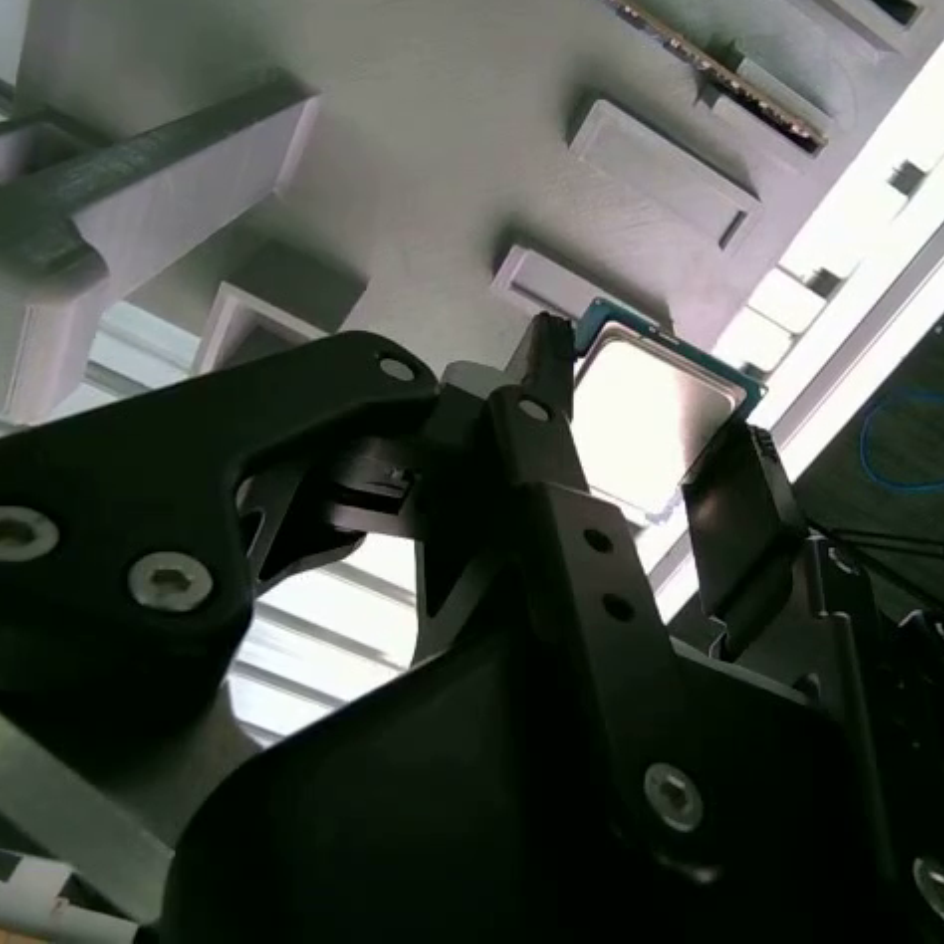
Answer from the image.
Seen from in front of a backlit sign showing this photo, does the grey holder block at pixel x=285, y=297 appear to the left or right of the grey fixture block at pixel x=614, y=142? Format: JSON
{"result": "left"}
A curtain is lowered over the photo from its top edge. Which of the grey fixture block at pixel x=614, y=142 or the grey holder block at pixel x=285, y=297 gets covered first? Format: JSON
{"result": "the grey fixture block"}
If you pan a magnifier upward starting at the photo's bottom edge, which of the grey holder block at pixel x=285, y=297 or the grey fixture block at pixel x=614, y=142 does it pass over first? Format: JSON
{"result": "the grey holder block"}
